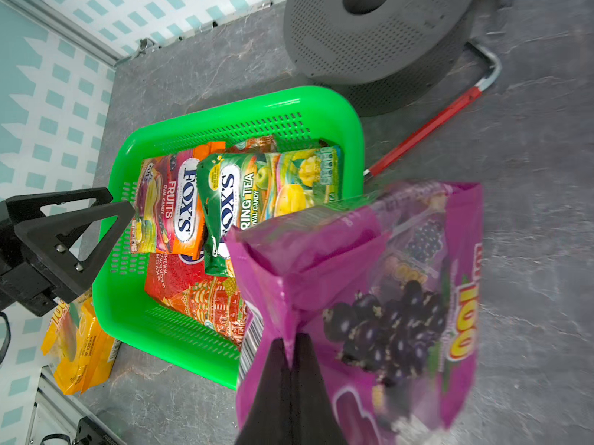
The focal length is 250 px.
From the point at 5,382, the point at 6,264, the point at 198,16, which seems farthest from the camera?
the point at 5,382

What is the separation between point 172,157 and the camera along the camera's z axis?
1.107 ft

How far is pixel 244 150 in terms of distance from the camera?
0.30 meters

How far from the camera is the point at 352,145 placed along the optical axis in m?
0.21

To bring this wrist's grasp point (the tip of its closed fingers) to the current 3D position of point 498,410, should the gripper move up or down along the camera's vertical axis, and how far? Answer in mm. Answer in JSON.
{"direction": "down", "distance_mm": 101}

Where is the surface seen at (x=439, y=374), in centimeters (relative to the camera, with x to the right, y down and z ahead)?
(7.9, 7.9, 14.3)

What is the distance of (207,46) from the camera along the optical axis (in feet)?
1.53

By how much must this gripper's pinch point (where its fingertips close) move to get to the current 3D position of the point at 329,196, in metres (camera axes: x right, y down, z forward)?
(0.034, -0.073, 0.151)

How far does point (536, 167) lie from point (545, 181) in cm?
1.4

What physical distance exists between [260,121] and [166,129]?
0.14 metres

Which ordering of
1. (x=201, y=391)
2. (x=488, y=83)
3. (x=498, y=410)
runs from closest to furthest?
(x=498, y=410) < (x=488, y=83) < (x=201, y=391)

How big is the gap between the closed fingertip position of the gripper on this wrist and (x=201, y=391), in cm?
34.7

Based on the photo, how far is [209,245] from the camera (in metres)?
0.29

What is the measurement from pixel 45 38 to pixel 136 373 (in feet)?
2.31

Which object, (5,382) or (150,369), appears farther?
(5,382)

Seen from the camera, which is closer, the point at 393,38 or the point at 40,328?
the point at 393,38

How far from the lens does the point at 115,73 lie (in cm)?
61.7

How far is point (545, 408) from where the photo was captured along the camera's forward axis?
0.689 ft

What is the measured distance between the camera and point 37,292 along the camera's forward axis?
20.1 centimetres

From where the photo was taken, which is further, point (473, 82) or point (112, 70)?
point (112, 70)

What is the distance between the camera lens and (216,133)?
0.31 meters

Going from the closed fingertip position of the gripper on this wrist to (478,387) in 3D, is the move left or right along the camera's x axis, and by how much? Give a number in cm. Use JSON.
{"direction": "right", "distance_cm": 16.3}

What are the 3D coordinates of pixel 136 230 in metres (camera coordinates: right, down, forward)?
(-0.229, 0.010, 0.349)

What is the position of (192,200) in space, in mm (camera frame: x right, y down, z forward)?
(-130, -26, 305)

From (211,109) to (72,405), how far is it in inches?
24.55

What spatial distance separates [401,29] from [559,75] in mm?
149

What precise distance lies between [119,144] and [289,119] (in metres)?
0.50
